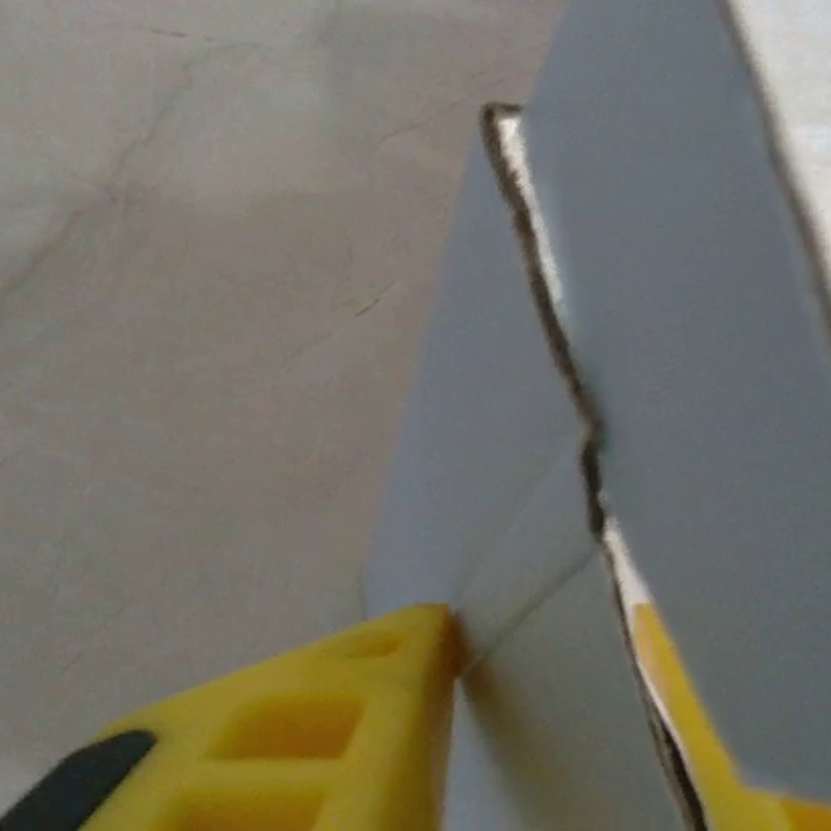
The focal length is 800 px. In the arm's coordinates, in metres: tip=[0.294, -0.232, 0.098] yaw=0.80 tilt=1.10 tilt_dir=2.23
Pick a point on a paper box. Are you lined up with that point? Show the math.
Paper box: at (640, 376)
Spot straight below the gripper: (543, 649)
Offset right in the image: about -0.005 m, after correcting for the viewing angle (in raw pixels, the point is right of the landing spot)
Offset up in the image: about 0.008 m
Image right, in the arm's axes = (cos(yaw), sin(yaw)) = (cos(0.80), sin(0.80)) = (0.697, 0.717)
Image up, in the arm's axes = (-sin(yaw), cos(yaw)) = (-0.717, 0.697)
Move = offset right * image right + offset up * image up = -0.005 * (0.697, 0.717) + 0.008 * (-0.717, 0.697) = (-0.009, 0.002) m
New position = tip + move = (0.294, -0.232) + (-0.009, 0.002) = (0.285, -0.230) m
Length of the move = sqrt((-0.009)^2 + 0.002^2) = 0.009 m
Lined up (within 0.02 m)? 0.009 < 0.02, so yes
